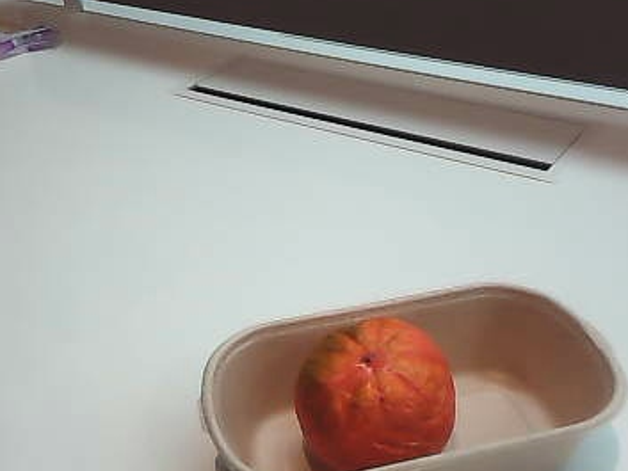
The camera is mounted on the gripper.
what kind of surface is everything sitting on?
it's a smooth white tabletop with a slot cut into it.

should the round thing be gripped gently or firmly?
gently

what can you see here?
there's a round orange-red fruit in a beige container, and something purple and clear off at the edge.

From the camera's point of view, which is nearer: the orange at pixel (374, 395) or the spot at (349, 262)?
The orange at pixel (374, 395)

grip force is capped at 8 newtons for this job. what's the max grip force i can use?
8 newtons

